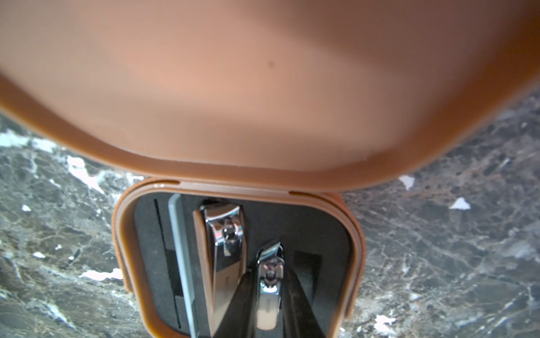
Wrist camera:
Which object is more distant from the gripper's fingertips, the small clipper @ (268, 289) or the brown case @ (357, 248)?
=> The brown case.
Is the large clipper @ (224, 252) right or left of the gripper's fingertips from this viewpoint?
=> Left.
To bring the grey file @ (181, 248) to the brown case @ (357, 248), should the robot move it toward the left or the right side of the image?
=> Right.
